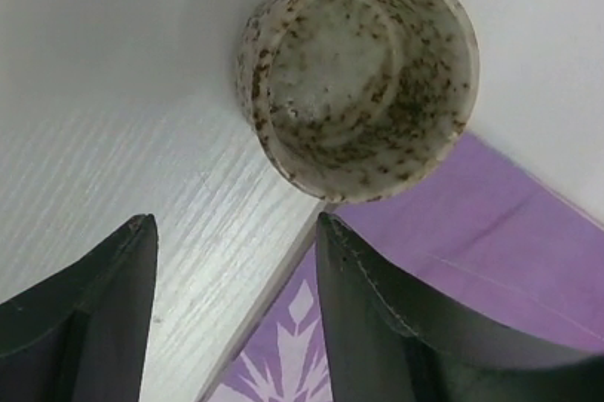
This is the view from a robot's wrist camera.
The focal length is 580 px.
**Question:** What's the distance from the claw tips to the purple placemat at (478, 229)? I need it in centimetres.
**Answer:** 13.8 centimeters

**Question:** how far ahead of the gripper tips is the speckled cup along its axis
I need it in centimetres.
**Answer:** 7.3 centimeters

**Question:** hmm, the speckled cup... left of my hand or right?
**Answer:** Right

